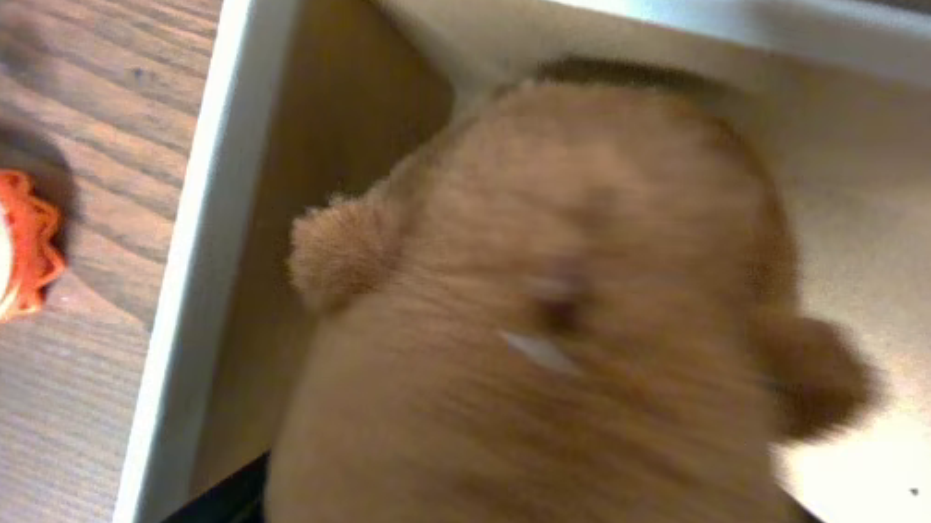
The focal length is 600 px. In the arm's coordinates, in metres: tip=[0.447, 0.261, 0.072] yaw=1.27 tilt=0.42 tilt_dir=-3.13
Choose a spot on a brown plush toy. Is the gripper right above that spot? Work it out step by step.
Brown plush toy: pixel (571, 361)
Going straight down, the gripper lands at: (538, 383)
Error right in the image ≈ 0.012 m
Error up in the image ≈ 0.027 m
Image right, in the arm's axes = (cos(yaw), sin(yaw)) = (cos(1.27), sin(1.27)) = (0.296, 0.955)
Image up, in the arm's axes = (-sin(yaw), cos(yaw)) = (-0.955, 0.296)
Move = error right · image right + error up · image up = 0.012 · (0.296, 0.955) + 0.027 · (-0.955, 0.296) = (-0.022, 0.019) m
Target = tip + move = (0.447, 0.261) + (-0.022, 0.019) = (0.425, 0.280) m
Distance to move = √((-0.022)² + 0.019²) = 0.029 m
Lined up (within 0.02 m)? 0.029 ≥ 0.02, so no
